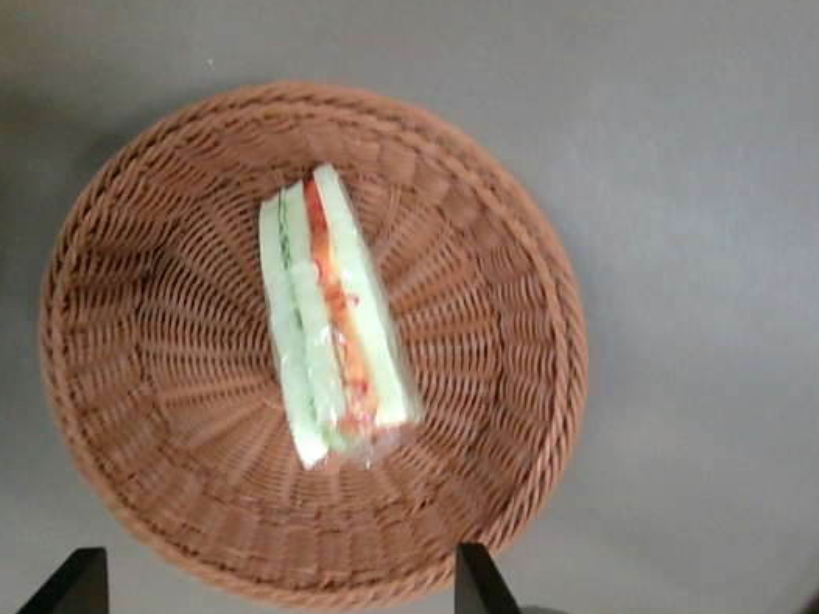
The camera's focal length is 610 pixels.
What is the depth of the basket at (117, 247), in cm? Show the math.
True span: about 28.8 cm
Opposite edges: (109, 508), (518, 184)
Span in pixels = sqrt((518 - 109)^2 + (508 - 184)^2) = 522 px
Depth = focal length * true span / span in pixels = 610 * 28.8 / 522 = 33.7 cm
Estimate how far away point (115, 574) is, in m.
0.428
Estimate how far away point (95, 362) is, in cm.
34.6
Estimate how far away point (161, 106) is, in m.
0.343
